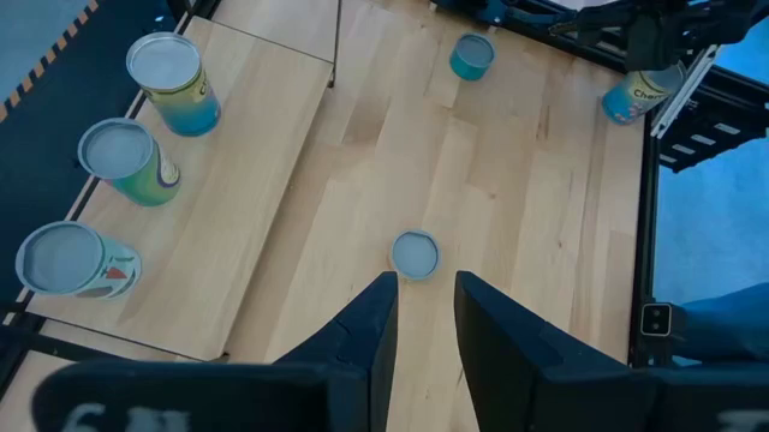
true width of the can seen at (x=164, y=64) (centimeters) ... 6.3
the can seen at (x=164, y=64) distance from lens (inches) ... 15.3
